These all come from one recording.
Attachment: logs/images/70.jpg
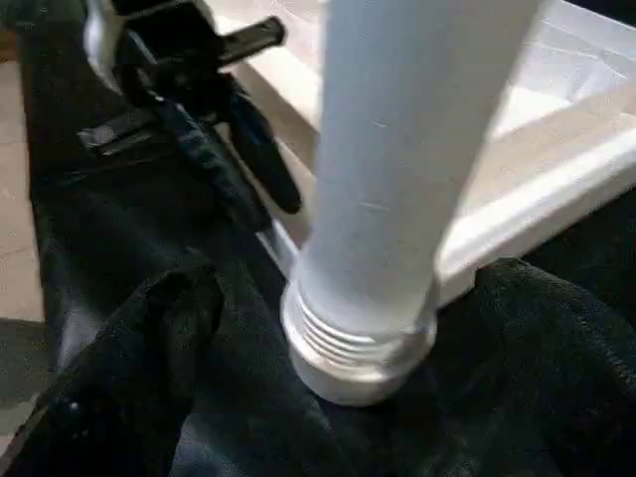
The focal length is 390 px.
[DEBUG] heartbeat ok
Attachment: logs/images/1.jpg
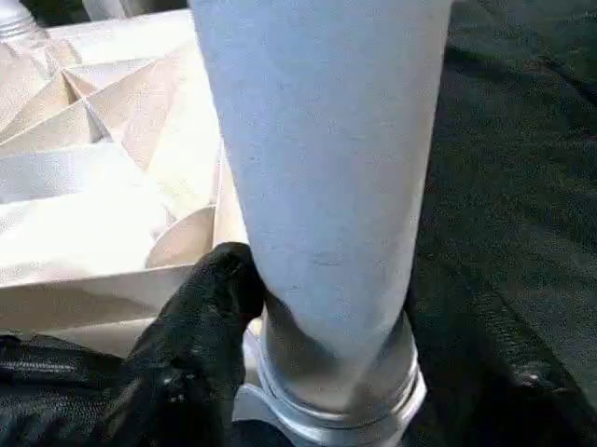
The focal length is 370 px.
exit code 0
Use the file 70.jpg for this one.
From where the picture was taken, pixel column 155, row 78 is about 18.0 centimeters away.
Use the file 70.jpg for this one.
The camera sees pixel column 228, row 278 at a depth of 20.1 centimeters.
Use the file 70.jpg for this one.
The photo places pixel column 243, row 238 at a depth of 21.6 centimeters.
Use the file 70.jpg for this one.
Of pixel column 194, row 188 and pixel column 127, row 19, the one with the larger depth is pixel column 194, row 188.
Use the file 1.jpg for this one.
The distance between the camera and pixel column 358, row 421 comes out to 10.6 centimeters.
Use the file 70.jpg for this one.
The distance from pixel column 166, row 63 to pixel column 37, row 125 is 15.1 centimeters.
